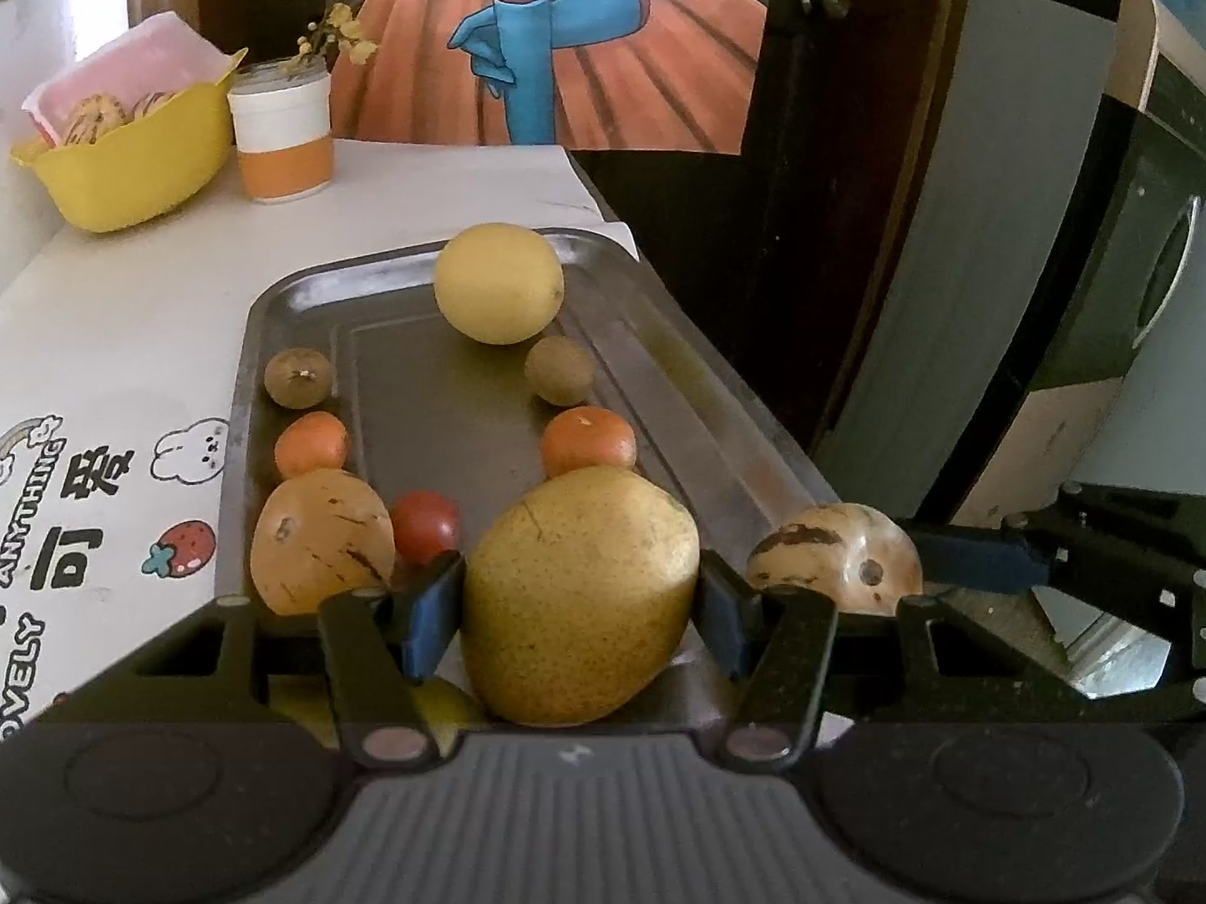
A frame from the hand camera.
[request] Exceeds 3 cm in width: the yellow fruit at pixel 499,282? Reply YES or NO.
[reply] YES
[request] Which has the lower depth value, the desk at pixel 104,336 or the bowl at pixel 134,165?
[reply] the desk
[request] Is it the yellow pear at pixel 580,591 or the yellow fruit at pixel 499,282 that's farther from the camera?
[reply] the yellow fruit
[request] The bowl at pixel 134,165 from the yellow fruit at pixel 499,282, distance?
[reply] 12.6 in
